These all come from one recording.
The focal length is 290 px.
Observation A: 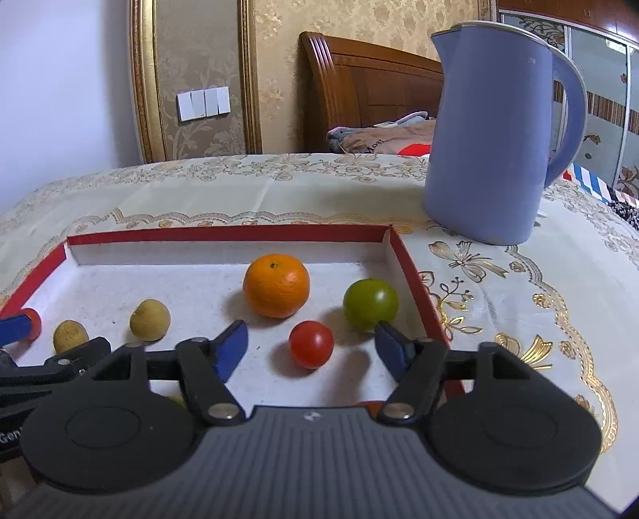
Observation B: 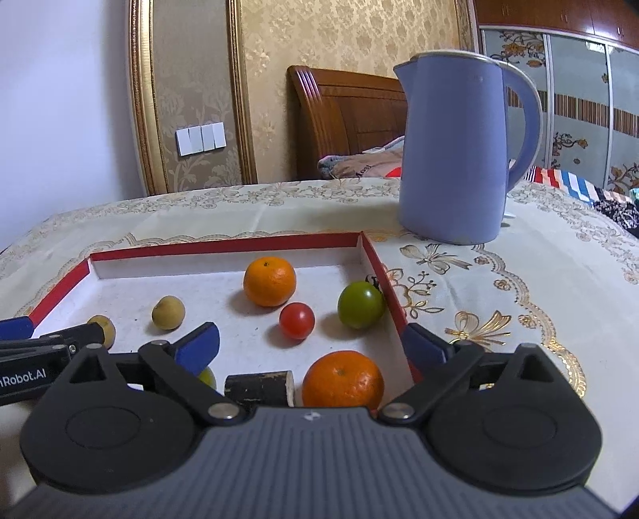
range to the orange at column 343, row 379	13.8 centimetres.
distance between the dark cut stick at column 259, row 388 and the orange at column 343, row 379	4.1 centimetres.
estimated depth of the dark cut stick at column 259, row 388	13.4 centimetres.
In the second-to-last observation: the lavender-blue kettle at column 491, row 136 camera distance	23.4 centimetres.
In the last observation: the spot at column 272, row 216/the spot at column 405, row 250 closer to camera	The spot at column 405, row 250.
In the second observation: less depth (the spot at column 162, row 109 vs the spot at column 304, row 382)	The spot at column 304, row 382.
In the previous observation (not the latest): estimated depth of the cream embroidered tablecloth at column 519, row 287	21.0 centimetres.
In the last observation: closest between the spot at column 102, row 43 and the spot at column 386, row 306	The spot at column 386, row 306.
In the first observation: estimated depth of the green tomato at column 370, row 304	16.7 centimetres.
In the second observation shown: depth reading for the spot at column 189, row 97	82.4 centimetres.
